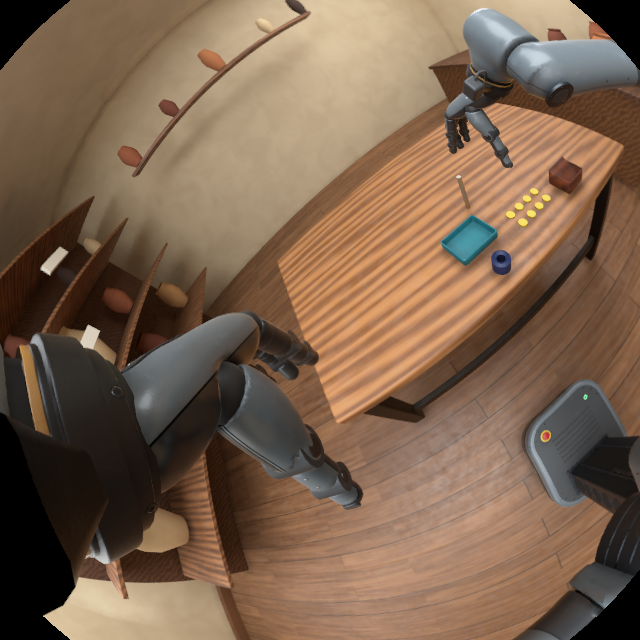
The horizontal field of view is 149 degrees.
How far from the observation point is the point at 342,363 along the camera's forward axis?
72.5 cm

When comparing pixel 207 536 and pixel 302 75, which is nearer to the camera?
pixel 207 536

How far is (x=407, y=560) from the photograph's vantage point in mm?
804

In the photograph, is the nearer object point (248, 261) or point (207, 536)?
point (207, 536)

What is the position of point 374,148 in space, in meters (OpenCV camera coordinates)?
(0.755, -2.375, 2.752)

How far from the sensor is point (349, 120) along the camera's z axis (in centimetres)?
243.4

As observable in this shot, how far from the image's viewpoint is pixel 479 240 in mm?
580

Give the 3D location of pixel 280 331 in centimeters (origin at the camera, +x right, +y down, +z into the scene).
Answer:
(-2.6, 0.7, 15.7)

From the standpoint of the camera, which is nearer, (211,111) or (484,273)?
(484,273)

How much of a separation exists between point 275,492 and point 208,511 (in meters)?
0.632

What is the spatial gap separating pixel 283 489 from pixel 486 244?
1899 mm

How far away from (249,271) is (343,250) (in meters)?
2.641

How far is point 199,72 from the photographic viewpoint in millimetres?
1475

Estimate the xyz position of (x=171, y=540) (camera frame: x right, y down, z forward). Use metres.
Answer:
(-0.903, 1.341, 0.849)

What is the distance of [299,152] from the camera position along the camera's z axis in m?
2.608

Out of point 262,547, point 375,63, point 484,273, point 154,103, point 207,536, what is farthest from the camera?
point 375,63

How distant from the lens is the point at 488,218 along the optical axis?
58.4cm

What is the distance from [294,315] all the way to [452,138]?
79.64 inches

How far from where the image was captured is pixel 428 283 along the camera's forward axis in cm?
64.7

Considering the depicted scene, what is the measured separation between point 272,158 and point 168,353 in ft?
10.729

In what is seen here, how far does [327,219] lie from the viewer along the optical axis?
112.3 centimetres

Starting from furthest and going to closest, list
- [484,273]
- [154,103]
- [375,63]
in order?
1. [375,63]
2. [154,103]
3. [484,273]

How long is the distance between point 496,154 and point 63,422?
0.473 m
